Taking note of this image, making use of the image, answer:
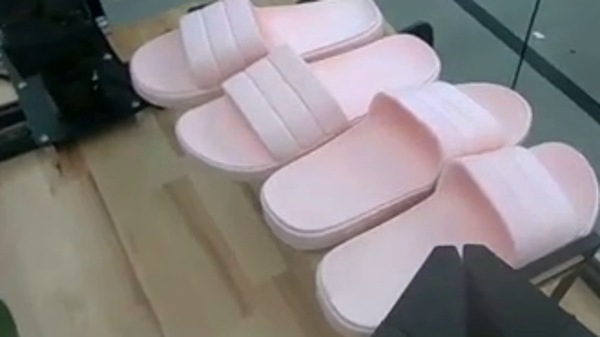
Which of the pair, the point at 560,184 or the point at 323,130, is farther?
the point at 323,130

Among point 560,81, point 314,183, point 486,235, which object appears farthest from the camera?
point 560,81

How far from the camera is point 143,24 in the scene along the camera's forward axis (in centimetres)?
91.7

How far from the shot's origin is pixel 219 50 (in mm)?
565

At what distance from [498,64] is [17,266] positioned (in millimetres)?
1805

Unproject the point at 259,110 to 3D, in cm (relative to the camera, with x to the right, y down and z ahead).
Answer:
(-3.1, -4.9, 51.2)

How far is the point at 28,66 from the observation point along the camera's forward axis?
697 mm

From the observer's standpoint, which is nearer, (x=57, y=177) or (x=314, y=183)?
(x=314, y=183)

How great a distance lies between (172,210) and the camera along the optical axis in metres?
0.699

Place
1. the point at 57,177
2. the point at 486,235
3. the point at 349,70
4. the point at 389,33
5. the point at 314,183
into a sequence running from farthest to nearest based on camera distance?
the point at 57,177
the point at 389,33
the point at 349,70
the point at 314,183
the point at 486,235

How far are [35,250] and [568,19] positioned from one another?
7.048ft

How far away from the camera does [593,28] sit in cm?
216.5

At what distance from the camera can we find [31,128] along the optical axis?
76.1 cm

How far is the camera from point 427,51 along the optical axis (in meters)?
0.577

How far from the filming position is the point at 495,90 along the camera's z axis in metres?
0.520

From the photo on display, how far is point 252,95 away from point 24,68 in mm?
314

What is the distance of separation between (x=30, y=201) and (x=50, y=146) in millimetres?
82

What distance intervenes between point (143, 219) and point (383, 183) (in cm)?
32.8

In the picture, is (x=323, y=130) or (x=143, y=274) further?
(x=143, y=274)

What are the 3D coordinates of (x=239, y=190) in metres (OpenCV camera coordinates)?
(-0.066, 0.025, 0.709)

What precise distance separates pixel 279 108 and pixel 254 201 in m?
0.210

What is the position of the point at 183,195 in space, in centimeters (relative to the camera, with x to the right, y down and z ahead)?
(-12.9, 3.1, 71.1)

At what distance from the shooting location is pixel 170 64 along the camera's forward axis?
1.919 ft
